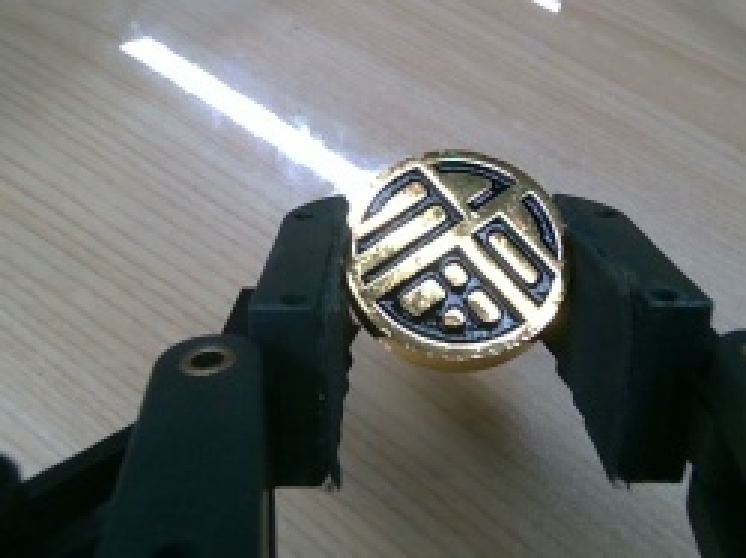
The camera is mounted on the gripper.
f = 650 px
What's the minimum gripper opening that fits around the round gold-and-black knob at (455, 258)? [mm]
29 millimeters
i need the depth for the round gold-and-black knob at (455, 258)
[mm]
86 millimeters
